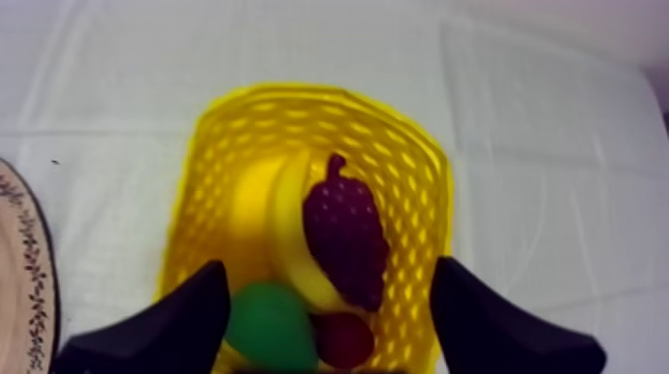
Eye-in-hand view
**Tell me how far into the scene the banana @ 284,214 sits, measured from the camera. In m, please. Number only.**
0.30

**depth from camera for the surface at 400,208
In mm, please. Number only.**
311

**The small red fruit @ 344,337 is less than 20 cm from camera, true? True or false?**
False.

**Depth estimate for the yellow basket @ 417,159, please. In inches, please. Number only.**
11

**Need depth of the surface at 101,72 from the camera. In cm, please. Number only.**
33

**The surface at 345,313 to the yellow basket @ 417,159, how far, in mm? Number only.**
130

